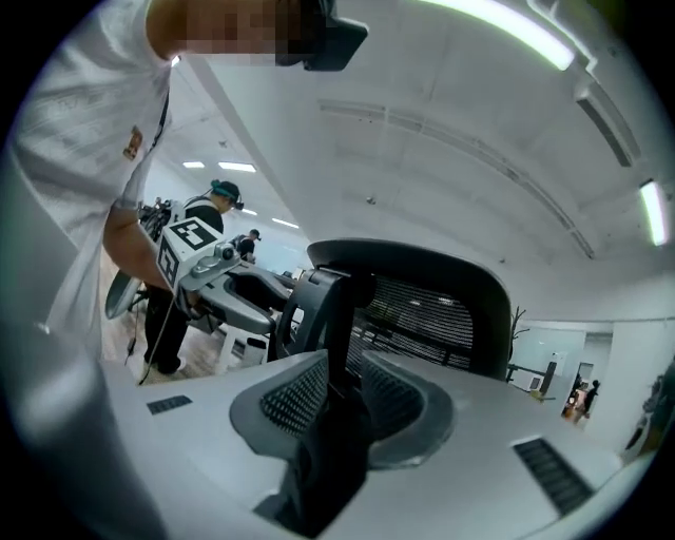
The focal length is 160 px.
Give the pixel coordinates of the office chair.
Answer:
(444, 284)

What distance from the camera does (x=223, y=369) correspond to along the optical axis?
1.30 metres
